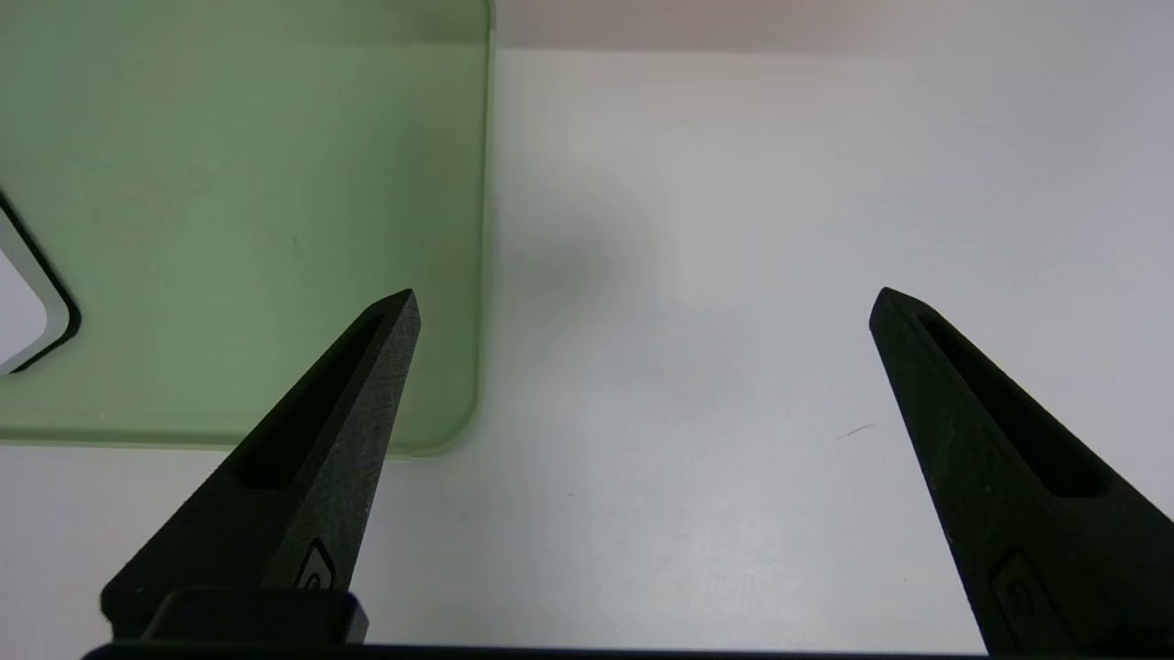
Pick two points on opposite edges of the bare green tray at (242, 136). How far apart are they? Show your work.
Real size ≈ 25.2 cm
Edge pixels: (27, 227), (481, 227)
Size in the image = 481 - 27 = 454 px
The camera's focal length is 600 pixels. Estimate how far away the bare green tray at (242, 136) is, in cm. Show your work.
Distance from the camera = focal length · real size / size in the image = 600 · 25.2 / 454 = 33.3 cm
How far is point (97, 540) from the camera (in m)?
0.318
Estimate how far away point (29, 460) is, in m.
0.321
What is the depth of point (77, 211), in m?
0.327
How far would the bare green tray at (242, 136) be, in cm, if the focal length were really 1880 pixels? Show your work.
Distance from the camera = focal length · real size / size in the image = 1880 · 25.2 / 454 = 104.4 cm
